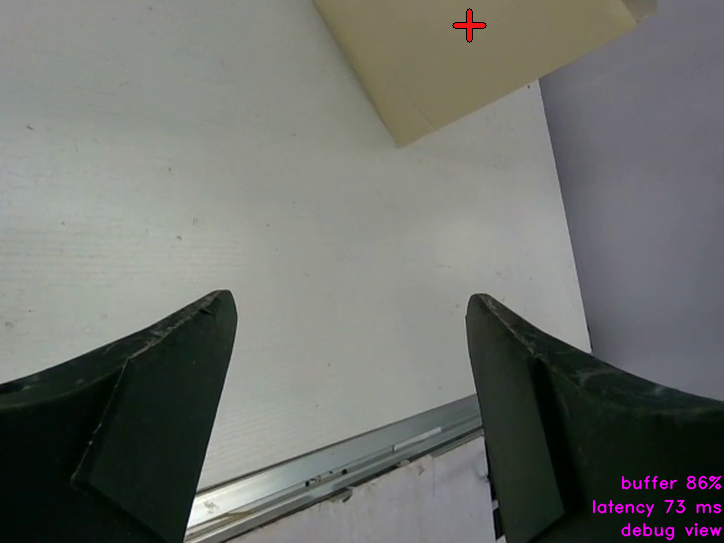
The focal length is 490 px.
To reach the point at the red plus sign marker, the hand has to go right.
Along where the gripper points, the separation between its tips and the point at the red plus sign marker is 35.8 cm.
